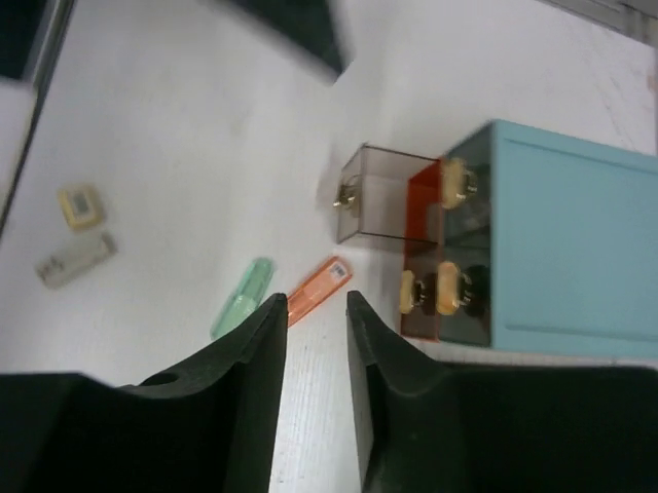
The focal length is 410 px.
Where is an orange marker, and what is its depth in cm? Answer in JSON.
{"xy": [332, 274], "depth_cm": 37.7}
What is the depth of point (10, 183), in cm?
33.1
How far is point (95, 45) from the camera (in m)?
0.366
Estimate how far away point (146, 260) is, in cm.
35.0
